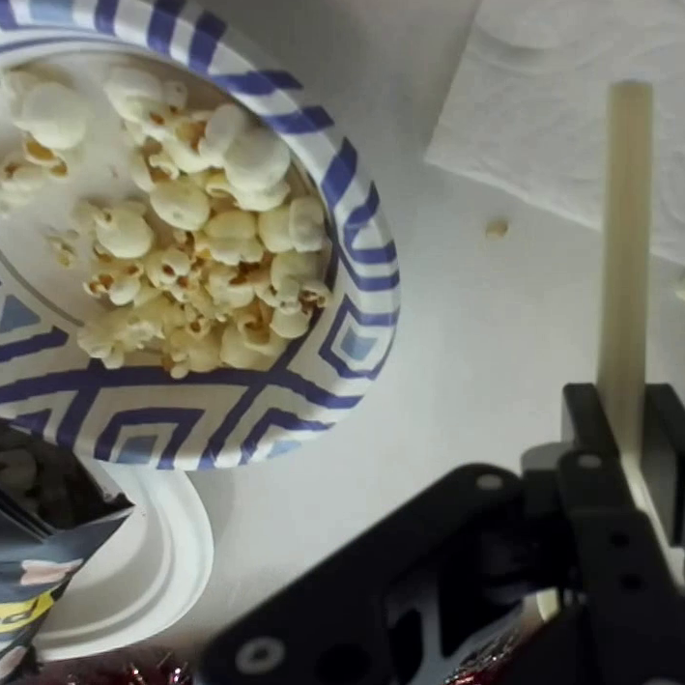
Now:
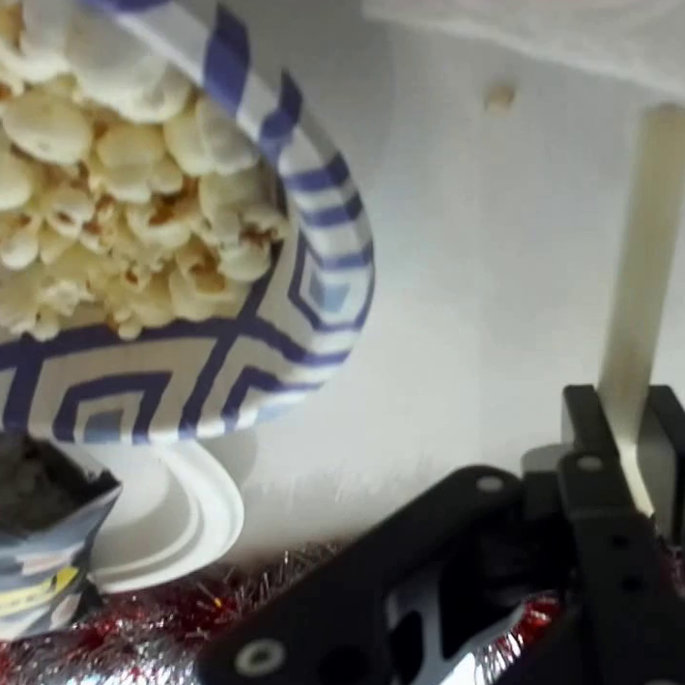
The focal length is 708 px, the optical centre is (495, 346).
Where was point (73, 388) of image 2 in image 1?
[120, 414]
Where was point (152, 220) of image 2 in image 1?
[232, 281]
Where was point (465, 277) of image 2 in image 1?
[451, 365]
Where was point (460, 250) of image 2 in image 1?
[451, 341]
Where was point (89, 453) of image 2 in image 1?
[111, 477]
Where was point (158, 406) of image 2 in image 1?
[188, 436]
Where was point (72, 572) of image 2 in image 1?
[48, 604]
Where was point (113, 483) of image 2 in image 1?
[127, 504]
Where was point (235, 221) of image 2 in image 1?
[296, 287]
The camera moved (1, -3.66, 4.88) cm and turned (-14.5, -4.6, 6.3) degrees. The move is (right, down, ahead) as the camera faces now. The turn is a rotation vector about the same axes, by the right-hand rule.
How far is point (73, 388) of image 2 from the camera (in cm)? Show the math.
Same point in image 1: (120, 414)
Lens distortion: small
Corrected for the turn = (120, 414) rotated by (14.5, 4.6, -6.3) degrees = (189, 271)
Shift in y = 271 - 388 = -117 px
Pixels from centre = 271 - 346 = -75 px
Depth = (focal length * move down - pixels from centre * move ahead) / shift = (708 * (-3.66) - (-75) * 4.88) / (-117) = (-2591.28 - (-366)) / (-117) = -2225.28 / (-117) = 19.0 cm
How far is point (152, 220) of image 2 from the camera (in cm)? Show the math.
Same point in image 1: (232, 281)
Lens distortion: small
Corrected for the turn = (232, 281) rotated by (14.5, 4.6, -6.3) degrees = (268, 124)
Shift in x = 268 - 152 = 116 px
Pixels from centre = 268 - 495 = -227 px
Depth = (focal length * move right - pixels from centre * move ahead) / shift = (708 * 1 - (-227) * 4.88) / 116 = (708 - (-1107.76)) / 116 = 1815.76 / 116 = 15.7 cm
